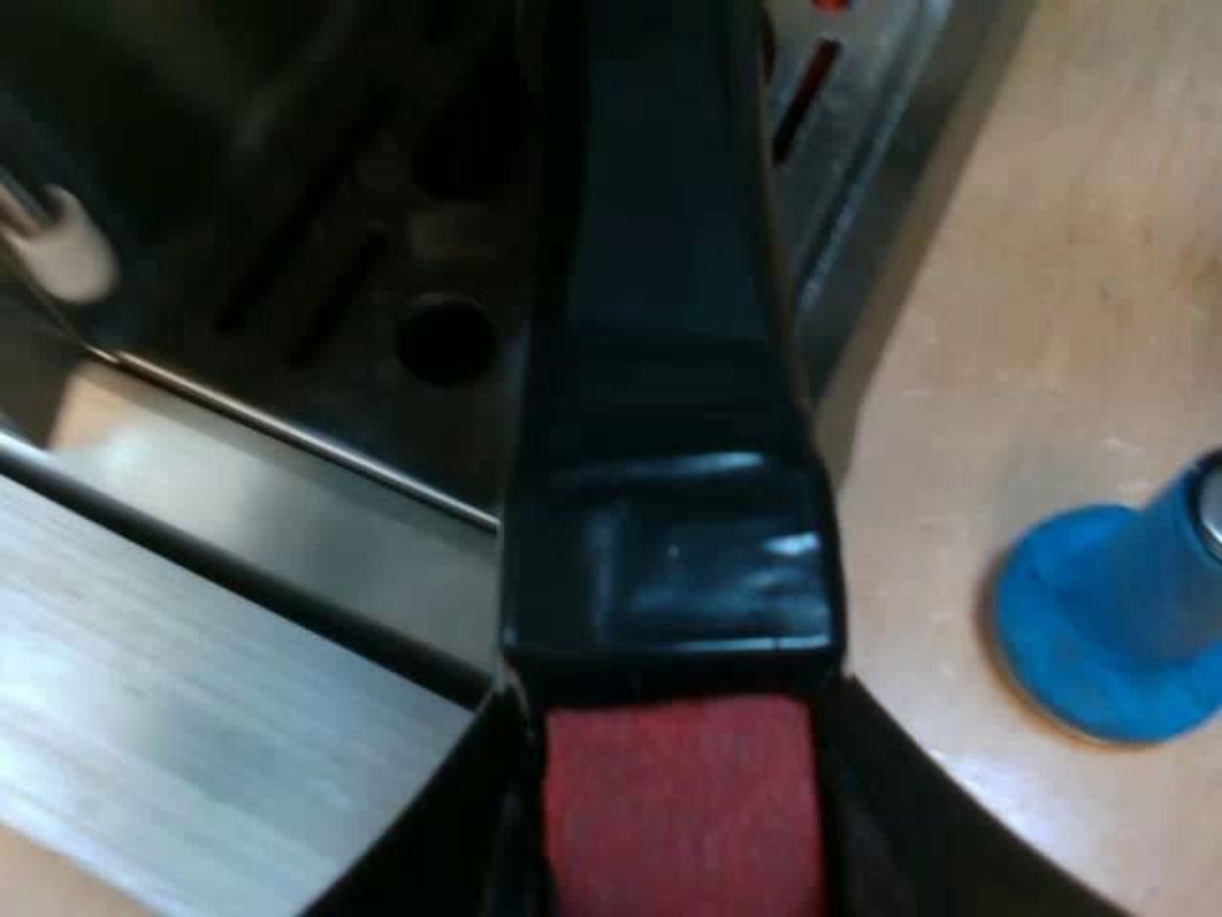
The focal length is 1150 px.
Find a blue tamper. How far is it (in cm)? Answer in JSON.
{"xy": [1117, 621], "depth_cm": 22.1}
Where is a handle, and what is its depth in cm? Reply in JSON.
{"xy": [659, 344], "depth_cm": 9.4}
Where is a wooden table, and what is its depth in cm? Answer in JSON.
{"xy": [1032, 287], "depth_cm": 28.6}
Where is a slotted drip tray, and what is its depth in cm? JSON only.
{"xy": [382, 287], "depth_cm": 22.1}
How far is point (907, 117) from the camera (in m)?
0.238
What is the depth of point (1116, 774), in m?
0.240
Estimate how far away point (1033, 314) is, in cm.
28.3
